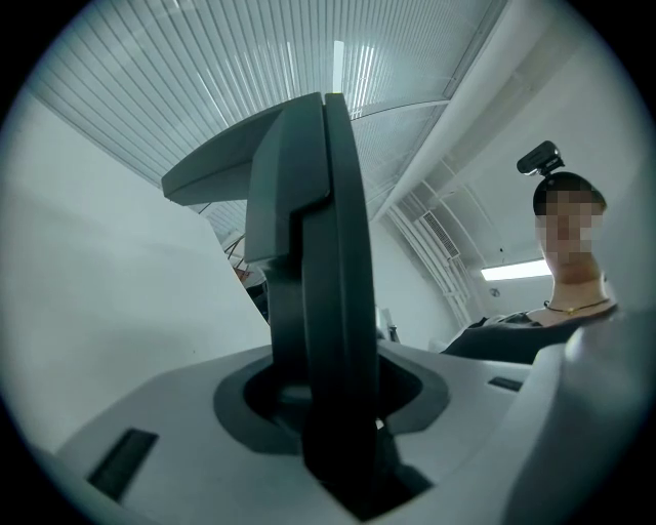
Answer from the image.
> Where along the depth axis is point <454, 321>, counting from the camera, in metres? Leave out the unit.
2.91
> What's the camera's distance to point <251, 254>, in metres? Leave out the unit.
0.08
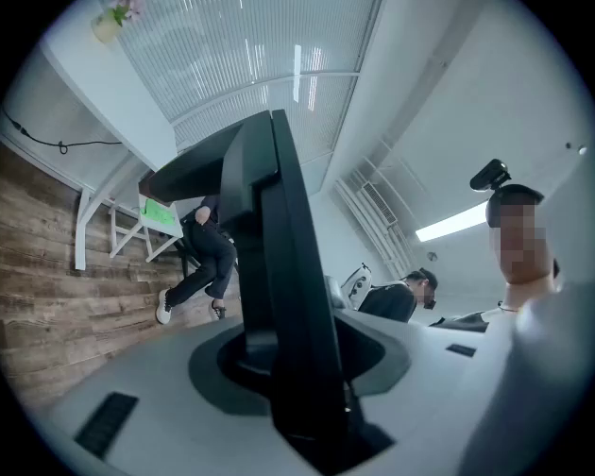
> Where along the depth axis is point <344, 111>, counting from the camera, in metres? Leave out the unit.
1.22
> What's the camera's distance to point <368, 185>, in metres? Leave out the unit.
2.40
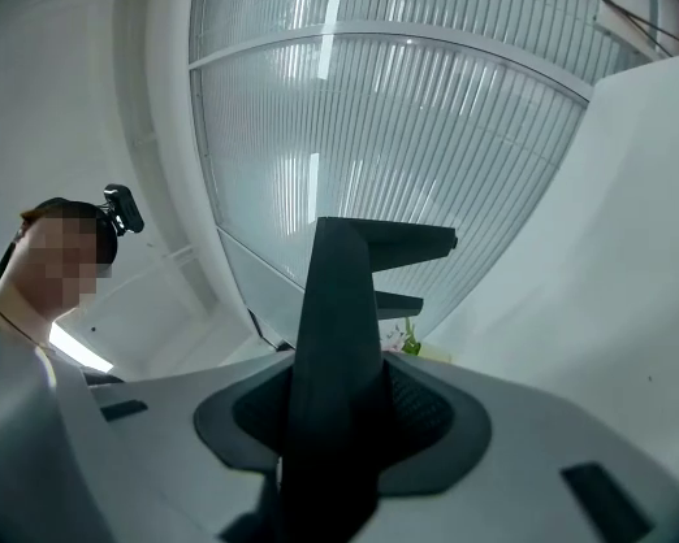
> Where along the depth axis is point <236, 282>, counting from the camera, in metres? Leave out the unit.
1.72
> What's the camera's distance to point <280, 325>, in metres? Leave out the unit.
1.60
